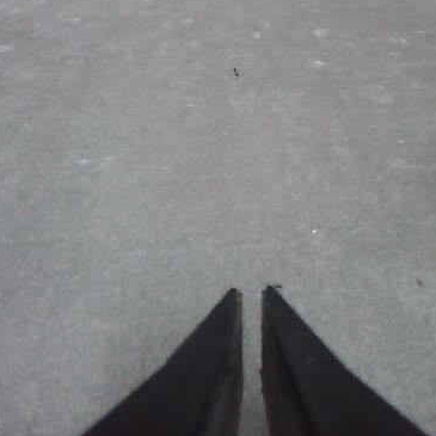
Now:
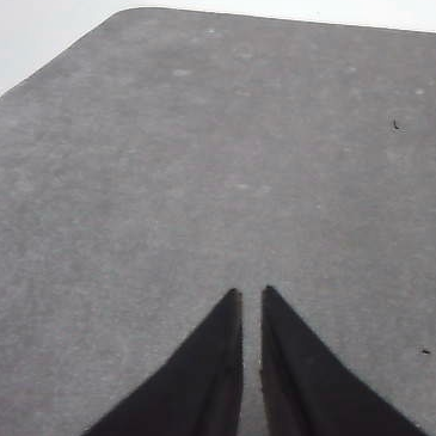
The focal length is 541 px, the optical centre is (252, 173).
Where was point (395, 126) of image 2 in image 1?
[236, 73]
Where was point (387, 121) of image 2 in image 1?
[227, 69]
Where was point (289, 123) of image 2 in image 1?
[128, 86]
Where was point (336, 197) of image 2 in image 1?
[182, 155]
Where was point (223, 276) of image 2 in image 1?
[72, 259]
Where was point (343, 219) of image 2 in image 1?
[191, 175]
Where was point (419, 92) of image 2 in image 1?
[257, 36]
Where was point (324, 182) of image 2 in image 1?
[169, 141]
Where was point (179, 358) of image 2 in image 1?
on the gripper
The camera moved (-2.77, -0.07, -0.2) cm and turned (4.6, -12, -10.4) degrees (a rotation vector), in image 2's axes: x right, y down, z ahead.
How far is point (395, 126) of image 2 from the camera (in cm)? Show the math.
Match in image 1: (236, 73)
Lens distortion: small
Corrected for the turn = (236, 73) rotated by (-4.6, 12, 10.4) degrees = (364, 125)
Parallax in x = 364 - 395 = -31 px
Pixels from centre = 364 - 252 = 112 px
Depth = (focal length * move right - pixels from centre * move ahead) / parallax = (541 * (-2.77) - 112 * (-0.2)) / (-31) = (-1498.57 - (-22.4)) / (-31) = -1476.17 / (-31) = 47.6 cm
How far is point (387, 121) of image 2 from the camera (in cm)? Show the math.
Match in image 1: (227, 69)
Lens distortion: small
Corrected for the turn = (227, 69) rotated by (-4.6, 12, 10.4) degrees = (356, 120)
Parallax in x = 356 - 387 = -31 px
Pixels from centre = 356 - 252 = 104 px
Depth = (focal length * move right - pixels from centre * move ahead) / parallax = (541 * (-2.77) - 104 * (-0.2)) / (-31) = (-1498.57 - (-20.8)) / (-31) = -1477.77 / (-31) = 47.7 cm
